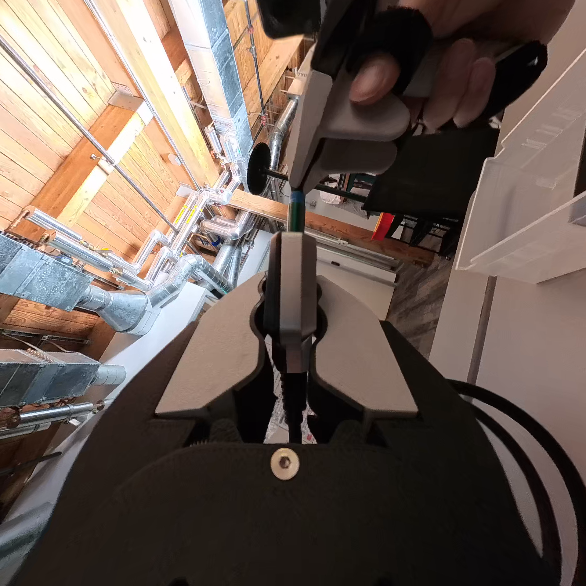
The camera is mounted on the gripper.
Q: Please report the distance between the lens and the point at [246, 54]. Give it in m. Round it.
A: 3.7 metres
Q: In terms of depth, which comes first from the camera: the point at [22, 16] or the point at [302, 68]?
A: the point at [22, 16]
Q: I'm wondering how far the point at [217, 283] is from the point at [22, 16]. Give it in m. Round it.
A: 2.6 metres
Q: The point at [41, 427] — depth? Give it in m. Round it.
A: 2.1 metres
Q: Camera distance of the point at [397, 282]? Give it in m. Round it.
A: 4.3 metres
